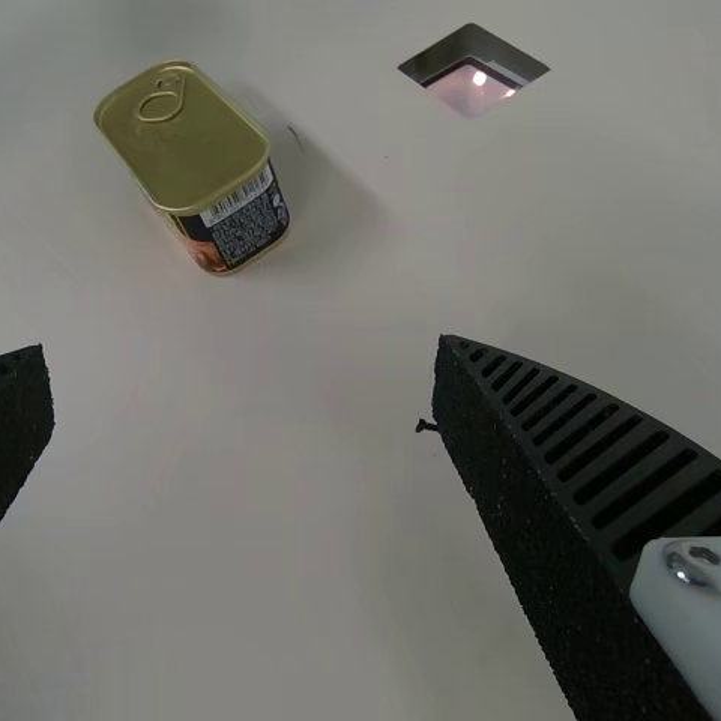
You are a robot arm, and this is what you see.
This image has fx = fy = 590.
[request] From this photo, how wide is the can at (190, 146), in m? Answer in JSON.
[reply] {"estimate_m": 0.057}
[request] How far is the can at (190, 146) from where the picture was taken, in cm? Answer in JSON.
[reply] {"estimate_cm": 26.2}
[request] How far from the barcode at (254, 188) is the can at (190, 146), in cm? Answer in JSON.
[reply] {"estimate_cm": 3.8}
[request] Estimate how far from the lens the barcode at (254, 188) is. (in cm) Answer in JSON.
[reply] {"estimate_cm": 25.0}
